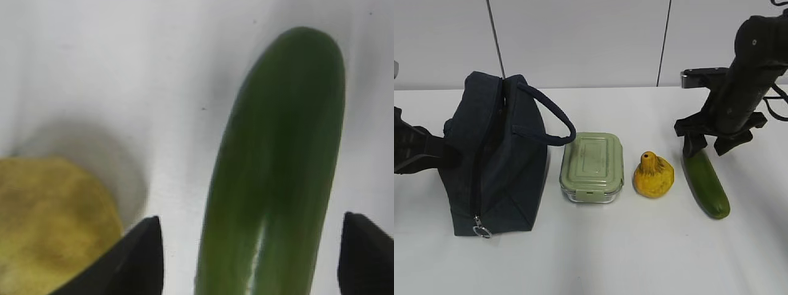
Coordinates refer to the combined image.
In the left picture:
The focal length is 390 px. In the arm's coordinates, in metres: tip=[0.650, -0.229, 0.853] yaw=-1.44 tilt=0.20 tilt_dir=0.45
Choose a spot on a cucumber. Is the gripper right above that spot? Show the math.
Cucumber: pixel (272, 199)
Spot straight below the gripper: (252, 224)
Offset right in the image ≈ 0.007 m
Offset up in the image ≈ 0.008 m
Image right, in the arm's axes = (cos(yaw), sin(yaw)) = (cos(-1.44), sin(-1.44)) = (0.130, -0.991)
Image up, in the arm's axes = (-sin(yaw), cos(yaw)) = (0.991, 0.130)
Move = offset right × image right + offset up × image up = 0.007 × (0.130, -0.991) + 0.008 × (0.991, 0.130) = (0.009, -0.006) m
Goal = tip + move = (0.650, -0.229) + (0.009, -0.006) = (0.659, -0.235) m
Distance to move = √(0.009² + (-0.006)²) = 0.011 m
Lined up (within 0.02 m)? 0.011 < 0.02, so yes
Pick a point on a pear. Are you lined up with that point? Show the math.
Pear: pixel (49, 222)
Spot straight below the gripper: (252, 224)
Offset right in the image ≈ -0.065 m
Offset up in the image ≈ 0.004 m
Image right, in the arm's axes = (cos(yaw), sin(yaw)) = (cos(-1.44), sin(-1.44)) = (0.130, -0.991)
Image up, in the arm's axes = (-sin(yaw), cos(yaw)) = (0.991, 0.130)
Move = offset right × image right + offset up × image up = -0.065 × (0.130, -0.991) + 0.004 × (0.991, 0.130) = (-0.004, 0.065) m
Goal = tip + move = (0.650, -0.229) + (-0.004, 0.065) = (0.646, -0.164) m
Distance to move = √((-0.004)² + 0.065²) = 0.065 m
Lined up (within 0.02 m)? 0.065 ≥ 0.02, so no
